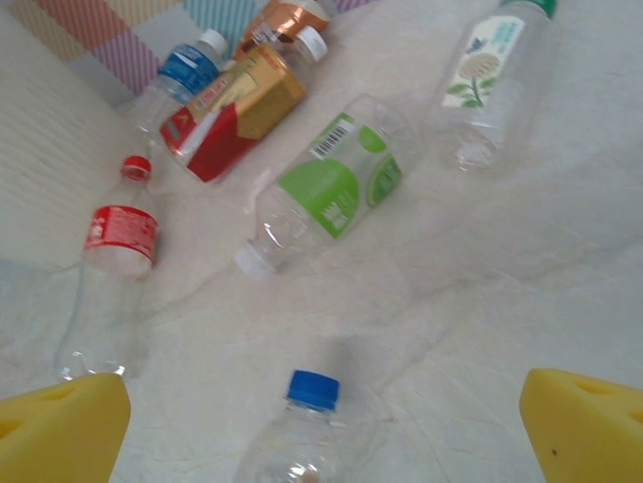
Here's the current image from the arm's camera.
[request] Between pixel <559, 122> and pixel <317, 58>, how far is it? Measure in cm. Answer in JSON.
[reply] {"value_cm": 22.7}
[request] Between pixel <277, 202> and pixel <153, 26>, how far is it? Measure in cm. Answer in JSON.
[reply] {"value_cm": 38.5}
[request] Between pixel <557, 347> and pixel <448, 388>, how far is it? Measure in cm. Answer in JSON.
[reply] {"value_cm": 6.4}
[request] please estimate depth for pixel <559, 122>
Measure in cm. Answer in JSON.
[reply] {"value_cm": 27.4}
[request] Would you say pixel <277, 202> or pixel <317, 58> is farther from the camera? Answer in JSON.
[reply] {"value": "pixel <317, 58>"}
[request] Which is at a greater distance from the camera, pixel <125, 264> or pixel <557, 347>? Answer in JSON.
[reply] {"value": "pixel <125, 264>"}
